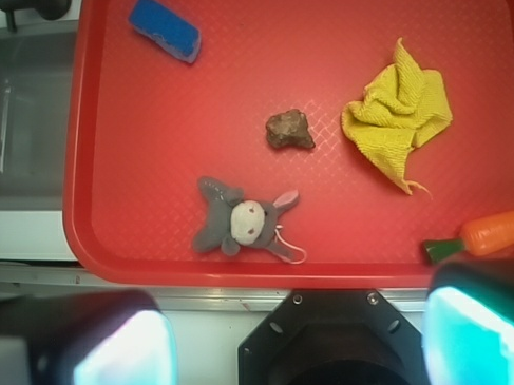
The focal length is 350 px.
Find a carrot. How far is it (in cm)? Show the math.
Position in the image: (506, 229)
Opposite edges: (495, 215), (505, 247)
Apparent span = √((505 − 495)² + (247 − 215)²) = 34 px
True span ≈ 2.7 cm
Distance from the camera = focal length × true span ÷ apparent span = 350 × 2.7 ÷ 34 = 27.8 cm
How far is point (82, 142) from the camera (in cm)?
28.7
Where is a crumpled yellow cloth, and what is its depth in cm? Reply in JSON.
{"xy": [399, 117], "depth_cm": 27.6}
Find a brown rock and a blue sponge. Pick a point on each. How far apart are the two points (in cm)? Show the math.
Brown rock: at (288, 128), depth ≈ 26.7 cm
Blue sponge: at (165, 26), depth ≈ 28.4 cm
Gap across the image ≈ 13.7 cm
Depth gap = 28.4 − 26.7 = 1.7 cm
Straight-line distance = √(gap across the image² + depth gap²) = √(13.7² + 1.7²) = 13.8 cm
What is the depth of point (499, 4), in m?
0.312
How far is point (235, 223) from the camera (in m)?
0.255
